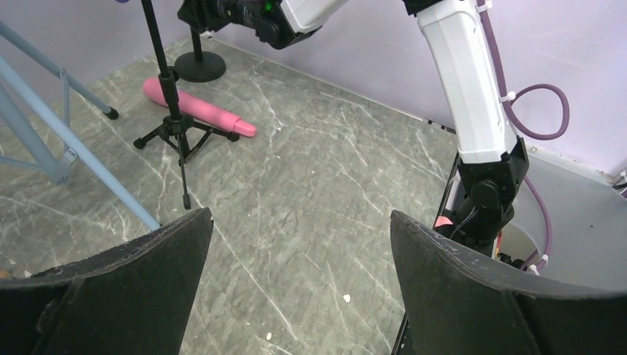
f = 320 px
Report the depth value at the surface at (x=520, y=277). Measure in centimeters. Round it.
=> Its depth is about 7 cm.
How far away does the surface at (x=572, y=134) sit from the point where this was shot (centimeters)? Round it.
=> Looks like 61 cm.
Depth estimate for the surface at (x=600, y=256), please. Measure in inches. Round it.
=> Roughly 19 in from the viewpoint.
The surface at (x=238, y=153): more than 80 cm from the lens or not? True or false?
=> false
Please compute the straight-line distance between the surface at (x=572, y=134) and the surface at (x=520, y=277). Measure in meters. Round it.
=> Approximately 0.71 m.
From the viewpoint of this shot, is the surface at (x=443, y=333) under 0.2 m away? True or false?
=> true
